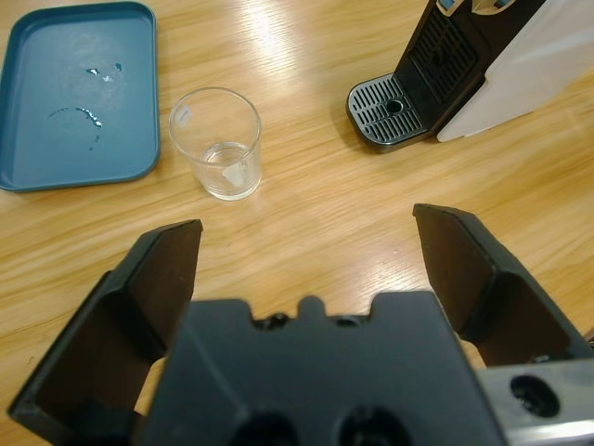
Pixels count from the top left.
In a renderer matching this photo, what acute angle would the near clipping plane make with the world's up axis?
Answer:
72 degrees.
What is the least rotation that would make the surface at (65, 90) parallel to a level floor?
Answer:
0 degrees.
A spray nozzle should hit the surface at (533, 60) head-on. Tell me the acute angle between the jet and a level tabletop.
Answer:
1 degree.
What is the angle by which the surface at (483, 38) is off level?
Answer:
86 degrees.
